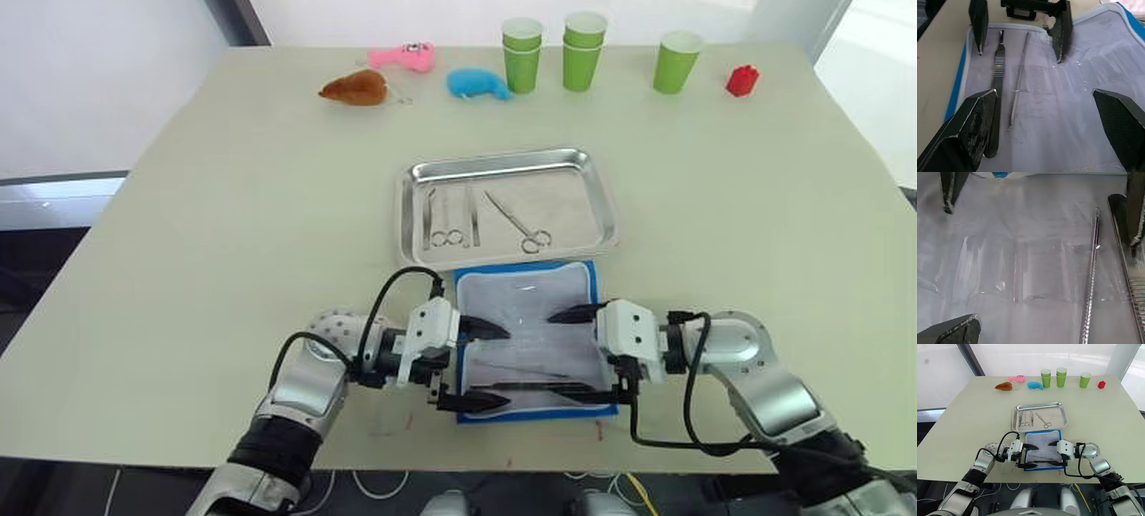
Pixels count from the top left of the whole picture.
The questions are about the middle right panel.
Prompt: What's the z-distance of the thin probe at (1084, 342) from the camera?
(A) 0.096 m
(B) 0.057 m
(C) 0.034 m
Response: A

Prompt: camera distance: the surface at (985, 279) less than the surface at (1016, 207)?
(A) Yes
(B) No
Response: A

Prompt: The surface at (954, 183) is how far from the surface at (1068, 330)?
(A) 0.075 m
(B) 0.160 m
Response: A

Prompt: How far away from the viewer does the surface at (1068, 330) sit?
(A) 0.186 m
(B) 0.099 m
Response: B

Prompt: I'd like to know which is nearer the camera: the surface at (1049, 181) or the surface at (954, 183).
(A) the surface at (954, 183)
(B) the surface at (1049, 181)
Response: A

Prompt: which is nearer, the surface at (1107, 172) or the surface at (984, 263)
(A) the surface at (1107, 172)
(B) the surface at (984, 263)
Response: B

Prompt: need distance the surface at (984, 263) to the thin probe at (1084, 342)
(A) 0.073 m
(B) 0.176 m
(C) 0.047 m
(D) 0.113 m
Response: C

